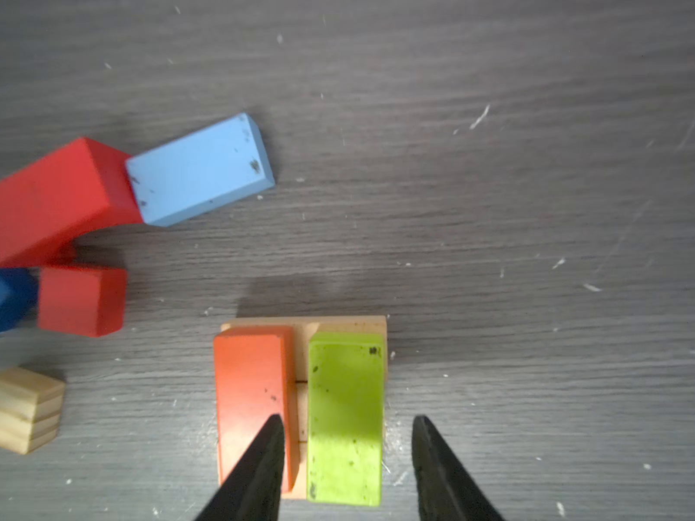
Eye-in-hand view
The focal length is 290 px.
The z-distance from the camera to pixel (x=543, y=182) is 13.0 cm.
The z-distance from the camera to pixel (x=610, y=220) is 12.7 cm.
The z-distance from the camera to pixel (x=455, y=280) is 13.6 cm.
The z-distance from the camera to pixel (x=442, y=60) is 13.3 cm.
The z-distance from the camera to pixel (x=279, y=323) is 13.4 cm.
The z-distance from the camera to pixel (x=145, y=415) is 15.7 cm.
